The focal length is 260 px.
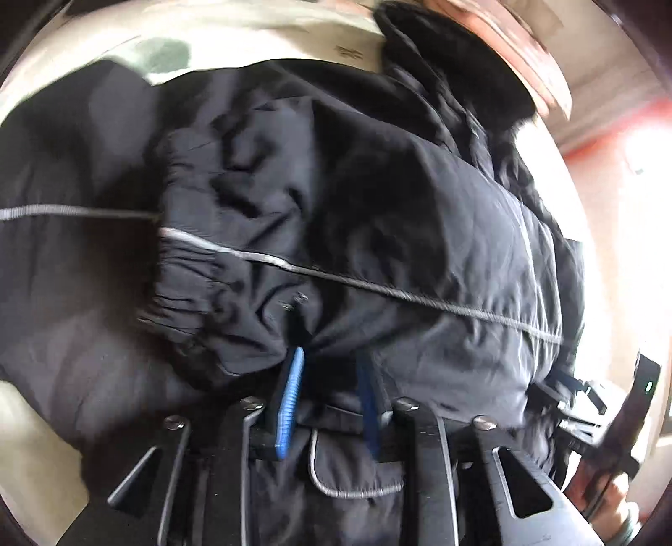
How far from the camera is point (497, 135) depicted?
209 mm

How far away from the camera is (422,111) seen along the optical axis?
15.8 centimetres

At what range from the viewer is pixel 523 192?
21.9 centimetres

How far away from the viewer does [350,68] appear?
0.458 ft

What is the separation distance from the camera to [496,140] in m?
0.210

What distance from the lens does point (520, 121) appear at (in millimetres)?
205

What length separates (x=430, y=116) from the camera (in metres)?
0.160

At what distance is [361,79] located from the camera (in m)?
0.144

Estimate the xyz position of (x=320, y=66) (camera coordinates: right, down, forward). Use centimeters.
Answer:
(-0.7, -15.6, 13.6)

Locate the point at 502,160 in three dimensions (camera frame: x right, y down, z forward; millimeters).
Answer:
(183, -134, 208)

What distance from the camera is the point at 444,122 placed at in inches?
7.42
